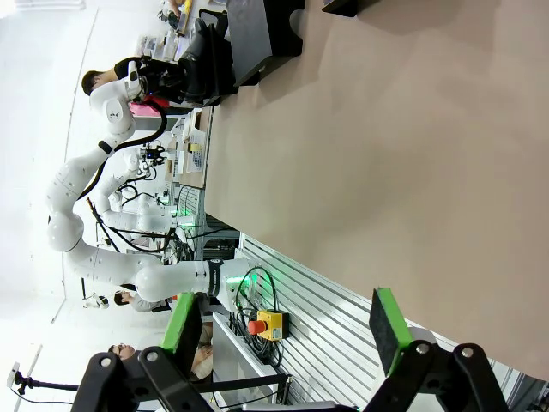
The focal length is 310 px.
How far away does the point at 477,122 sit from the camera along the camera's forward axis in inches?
9.18

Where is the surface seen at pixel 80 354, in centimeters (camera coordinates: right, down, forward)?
(-235.6, 172.3, 294.6)

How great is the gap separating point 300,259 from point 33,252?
4.997 m

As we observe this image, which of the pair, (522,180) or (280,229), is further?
(280,229)

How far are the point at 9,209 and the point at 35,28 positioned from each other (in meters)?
3.293

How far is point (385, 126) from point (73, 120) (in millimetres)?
5181

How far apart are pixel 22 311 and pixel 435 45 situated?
17.050 ft

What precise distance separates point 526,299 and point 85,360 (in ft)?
13.231

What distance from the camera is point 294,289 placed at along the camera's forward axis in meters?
0.787

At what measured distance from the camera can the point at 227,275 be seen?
1022mm

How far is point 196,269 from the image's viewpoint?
98.6 centimetres

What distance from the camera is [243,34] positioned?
61.4cm

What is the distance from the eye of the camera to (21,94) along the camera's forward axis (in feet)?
11.943

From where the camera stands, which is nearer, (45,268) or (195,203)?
(195,203)

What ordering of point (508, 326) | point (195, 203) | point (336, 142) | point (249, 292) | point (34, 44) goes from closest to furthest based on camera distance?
point (508, 326) < point (336, 142) < point (249, 292) < point (195, 203) < point (34, 44)

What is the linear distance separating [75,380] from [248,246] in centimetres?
302.4

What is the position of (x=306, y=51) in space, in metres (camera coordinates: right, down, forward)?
(0.059, -0.301, 0.525)

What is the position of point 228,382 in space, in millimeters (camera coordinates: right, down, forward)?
(-108, 393, 638)

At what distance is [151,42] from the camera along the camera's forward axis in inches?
183.34

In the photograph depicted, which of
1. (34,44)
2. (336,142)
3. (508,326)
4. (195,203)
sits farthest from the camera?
(34,44)

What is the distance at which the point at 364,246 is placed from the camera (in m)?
0.370

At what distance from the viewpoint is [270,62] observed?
0.603m

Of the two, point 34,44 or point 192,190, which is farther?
point 34,44
